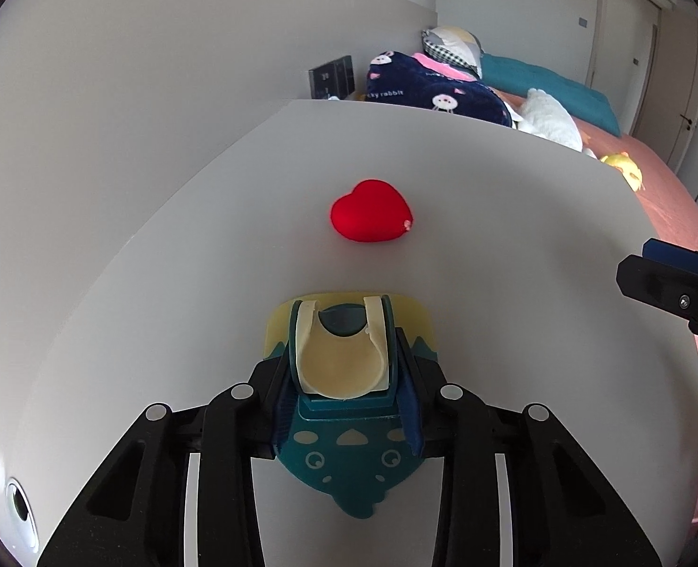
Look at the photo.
Operator: Does the point located at column 348, row 467 lie farther from the camera than the spot at column 503, row 329?
Robot: Nope.
Operator: What's the camera's distance to the spot at column 330, row 458? Roughly is fine.
Robot: 102 mm.
Operator: depth check: the spot at column 323, row 171 vs the spot at column 404, row 406, which is farther
Robot: The spot at column 323, row 171.
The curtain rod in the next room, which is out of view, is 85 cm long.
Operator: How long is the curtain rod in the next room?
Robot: The curtain rod is 85 cm long.
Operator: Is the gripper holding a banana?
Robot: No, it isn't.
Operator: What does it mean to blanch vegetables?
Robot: Boil briefly, then cool in ice water
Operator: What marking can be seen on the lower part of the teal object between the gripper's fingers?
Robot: It has a cartoon animal face with two round eyes.
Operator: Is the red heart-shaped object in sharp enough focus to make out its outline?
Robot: Yes, its outline is clear against the pale surface.
